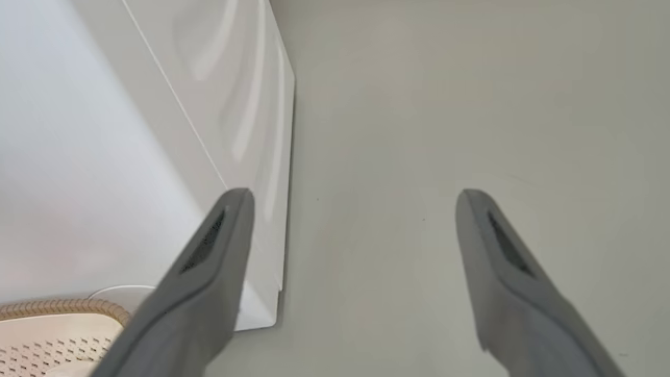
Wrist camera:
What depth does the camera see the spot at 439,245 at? 0.542 meters.
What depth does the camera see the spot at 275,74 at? 0.639 meters.
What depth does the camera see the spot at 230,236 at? 0.089 meters.
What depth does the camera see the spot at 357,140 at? 0.666 meters.
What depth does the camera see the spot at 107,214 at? 0.369 meters.
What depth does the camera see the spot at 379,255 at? 0.553 meters.
